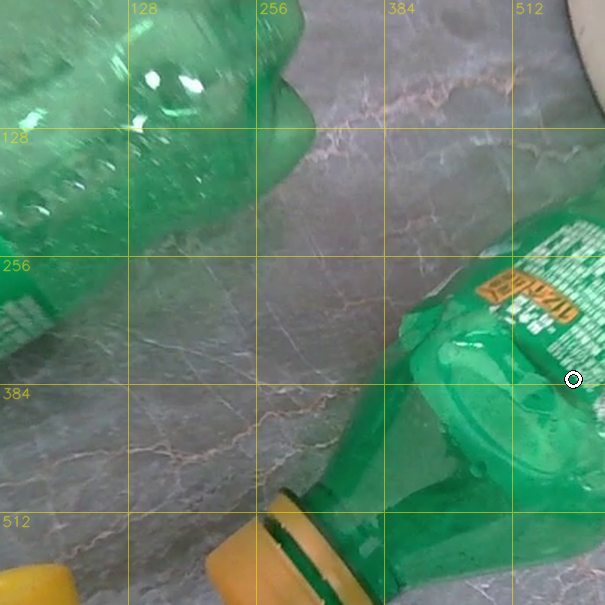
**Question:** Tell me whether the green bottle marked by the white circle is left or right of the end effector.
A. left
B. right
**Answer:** B

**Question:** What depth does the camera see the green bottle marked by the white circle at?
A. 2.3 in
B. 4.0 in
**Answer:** B

